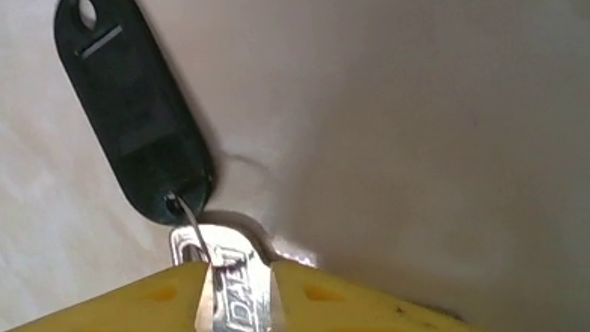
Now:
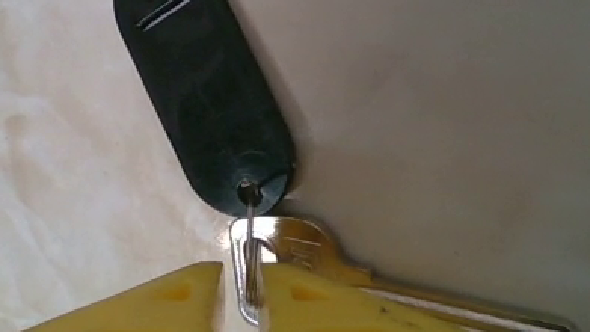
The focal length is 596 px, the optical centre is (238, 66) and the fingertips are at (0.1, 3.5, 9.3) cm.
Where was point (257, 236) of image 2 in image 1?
[191, 242]
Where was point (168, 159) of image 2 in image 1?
[108, 174]
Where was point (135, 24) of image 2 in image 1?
[73, 53]
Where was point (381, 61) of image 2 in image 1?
[278, 83]
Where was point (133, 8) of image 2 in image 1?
[71, 38]
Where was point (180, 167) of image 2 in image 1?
[117, 182]
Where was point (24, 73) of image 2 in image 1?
out of view
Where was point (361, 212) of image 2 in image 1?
[272, 218]
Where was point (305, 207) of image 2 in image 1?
[226, 216]
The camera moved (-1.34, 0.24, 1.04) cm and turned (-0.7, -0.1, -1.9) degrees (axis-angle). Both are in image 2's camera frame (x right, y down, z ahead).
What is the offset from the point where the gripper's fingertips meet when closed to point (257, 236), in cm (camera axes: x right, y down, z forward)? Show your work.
Same point in image 1: (191, 242)
Lens distortion: small
Corrected for the turn = (191, 242) rotated by (0.7, 0.1, 1.9) degrees = (187, 232)
Parallax in x = 187 - 257 = -70 px
Pixels from centre = 187 - 238 = -51 px
Depth = (focal length * move right - pixels from centre * move ahead) / parallax = (596 * (-1.34) - (-51) * 1.04) / (-70) = (-798.64 - (-53.04)) / (-70) = -745.6 / (-70) = 10.7 cm
Right of the camera = (x - centre x) * depth / focal length = (257 - 238) * 10.7 / 596 = 0.3 cm
Down from the camera = (y - centre y) * depth / focal length = (236 - 66) * 10.7 / 596 = 3.1 cm
From the fingertips = (right, down, depth) - fingertips = (0.3, 3.1, 10.7) - (0.1, 3.5, 9.3) = (0.2, -0.4, 1.4) cm
If I closed now, would that point be between the fingertips? maybe
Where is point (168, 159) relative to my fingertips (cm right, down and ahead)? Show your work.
Same point in image 1: (108, 174)
Lens distortion: small
Corrected for the turn = (108, 174) rotated by (0.7, 0.1, 1.9) degrees = (106, 162)
Parallax in x = 106 - 168 = -62 px
Pixels from centre = 106 - 238 = -132 px
Depth = (focal length * move right - pixels from centre * move ahead) / parallax = (596 * (-1.34) - (-132) * 1.04) / (-62) = (-798.64 - (-137.28)) / (-62) = -661.36 / (-62) = 10.7 cm
Right of the camera = (x - centre x) * depth / focal length = (168 - 238) * 10.7 / 596 = -1.3 cm
Down from the camera = (y - centre y) * depth / focal length = (159 - 66) * 10.7 / 596 = 1.7 cm
From the fingertips = (right, down, depth) - fingertips = (-1.3, 1.7, 10.7) - (0.1, 3.5, 9.3) = (-1.4, -1.8, 1.4) cm
If I closed now, would that point be between the fingertips? no
